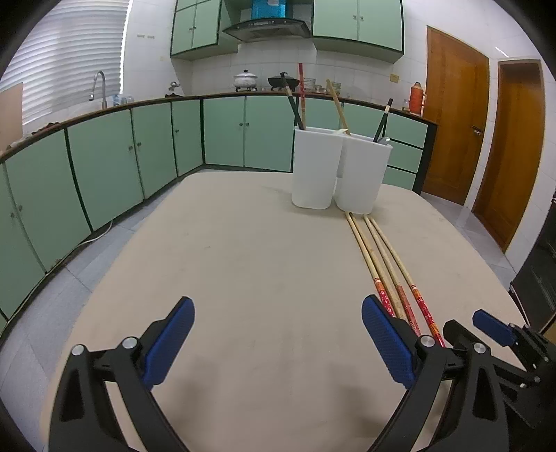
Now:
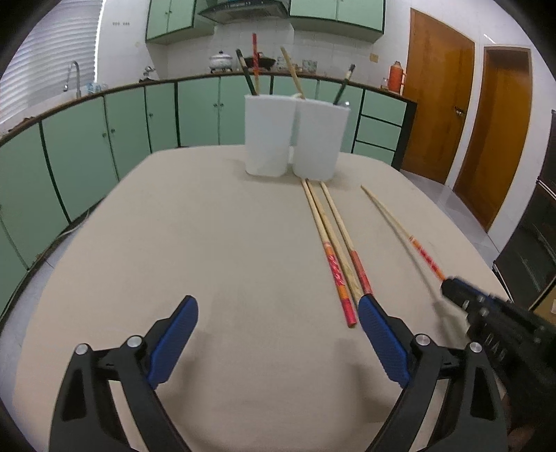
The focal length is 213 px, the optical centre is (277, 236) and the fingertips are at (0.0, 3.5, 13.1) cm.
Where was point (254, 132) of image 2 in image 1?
[302, 165]
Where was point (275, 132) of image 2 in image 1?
[323, 166]
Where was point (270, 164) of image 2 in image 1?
[317, 197]
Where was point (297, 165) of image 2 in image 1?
[340, 197]
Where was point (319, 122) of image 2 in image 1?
[365, 158]
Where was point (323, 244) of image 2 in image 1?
[374, 280]
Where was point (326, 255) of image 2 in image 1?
[377, 290]
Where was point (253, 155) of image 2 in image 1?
[300, 188]
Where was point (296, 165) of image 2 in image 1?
[339, 197]
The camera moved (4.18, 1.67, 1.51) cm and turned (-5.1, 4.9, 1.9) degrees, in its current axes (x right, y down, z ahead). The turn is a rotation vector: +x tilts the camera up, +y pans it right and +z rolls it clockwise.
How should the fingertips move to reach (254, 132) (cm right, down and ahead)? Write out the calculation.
In image 1: (302, 165)
Lens distortion: too large to triangulate
Depth ≈ 27.9 cm
Right of the camera ≈ -3.4 cm
Down from the camera ≈ -14.9 cm
From the fingertips = (right, down, depth) − fingertips = (-3.4, -14.9, 27.9) − (0.0, 3.5, 13.1) = (-3.4, -18.4, 14.8) cm
Between the fingers? no
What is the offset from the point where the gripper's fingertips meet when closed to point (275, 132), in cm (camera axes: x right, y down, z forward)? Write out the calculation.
In image 1: (323, 166)
Lens distortion: too large to triangulate
Depth ≈ 27.8 cm
Right of the camera ≈ -0.4 cm
Down from the camera ≈ -14.8 cm
From the fingertips = (right, down, depth) − fingertips = (-0.4, -14.8, 27.8) − (0.0, 3.5, 13.1) = (-0.4, -18.3, 14.7) cm
Between the fingers? no
